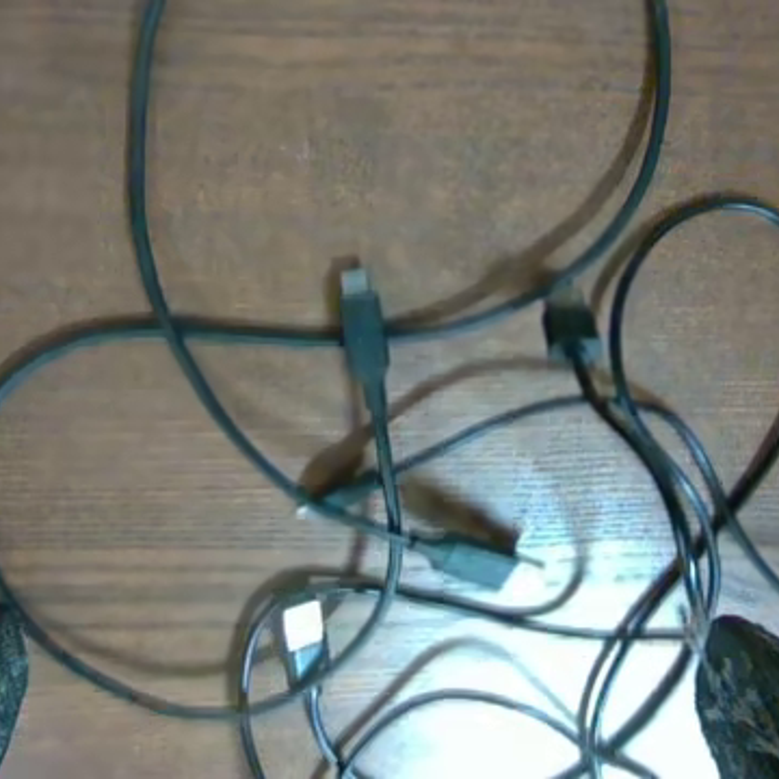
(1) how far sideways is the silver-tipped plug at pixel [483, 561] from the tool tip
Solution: 3.5 cm to the right
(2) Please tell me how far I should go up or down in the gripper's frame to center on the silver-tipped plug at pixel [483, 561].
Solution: 6.8 cm down
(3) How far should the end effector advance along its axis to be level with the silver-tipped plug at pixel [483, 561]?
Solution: Around 10.4 cm
